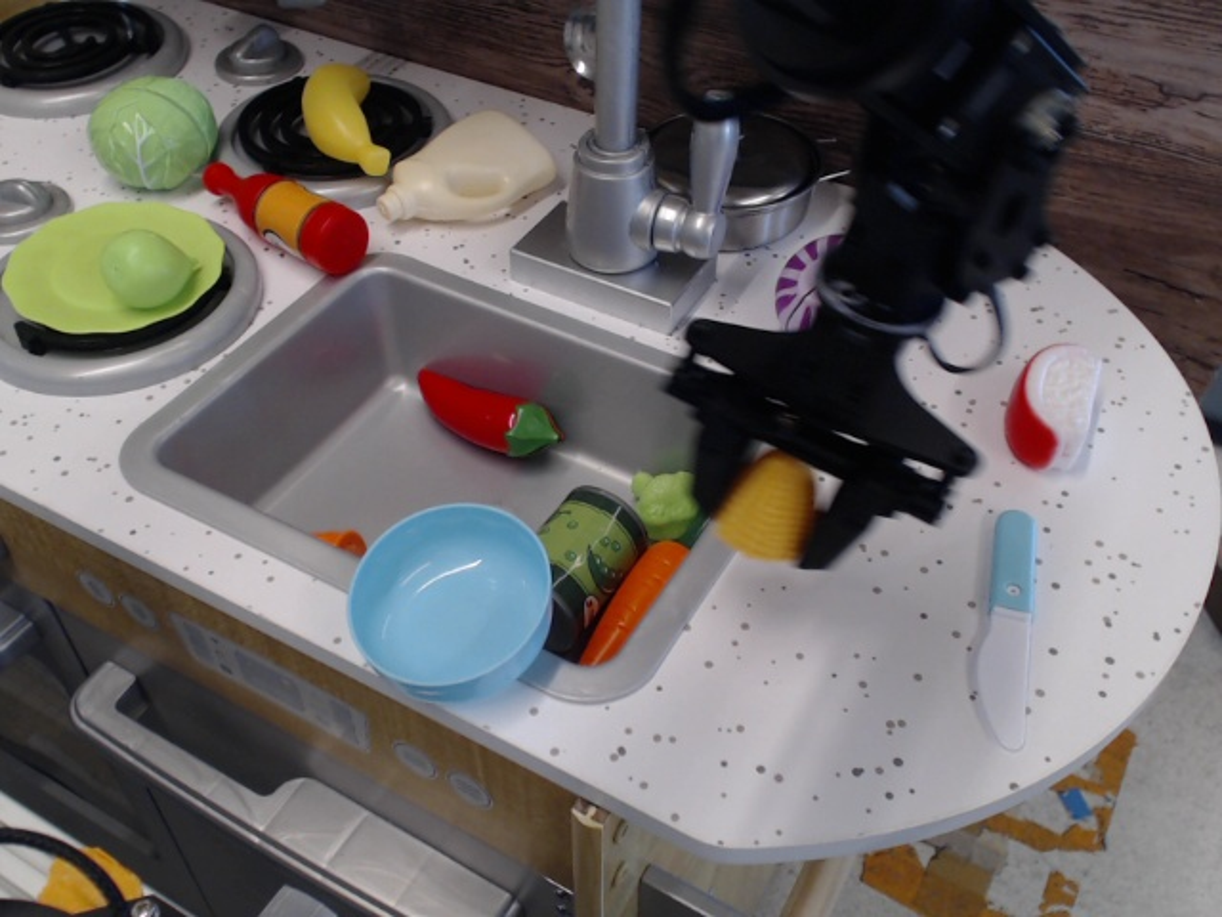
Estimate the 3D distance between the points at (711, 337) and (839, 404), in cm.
4.8
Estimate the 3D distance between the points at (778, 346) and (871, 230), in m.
0.068
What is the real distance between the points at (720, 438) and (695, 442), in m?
0.011
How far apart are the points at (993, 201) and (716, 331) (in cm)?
11.0
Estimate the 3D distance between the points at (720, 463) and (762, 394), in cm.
2.7
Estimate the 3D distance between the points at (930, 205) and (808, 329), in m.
0.055
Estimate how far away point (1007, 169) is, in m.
0.281
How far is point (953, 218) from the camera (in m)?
0.306
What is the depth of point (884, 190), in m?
0.312
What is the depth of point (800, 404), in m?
0.364
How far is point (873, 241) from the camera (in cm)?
32.1
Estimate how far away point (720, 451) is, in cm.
38.7
